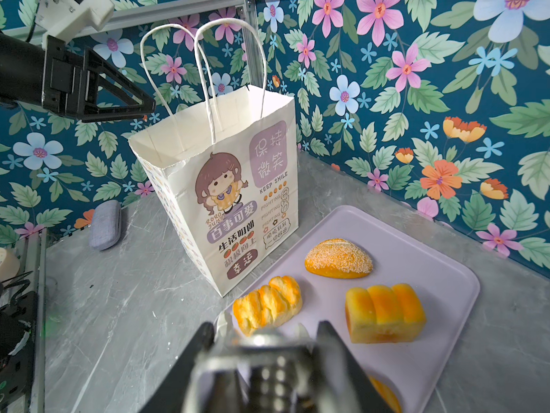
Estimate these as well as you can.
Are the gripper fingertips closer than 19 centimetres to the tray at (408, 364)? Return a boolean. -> false
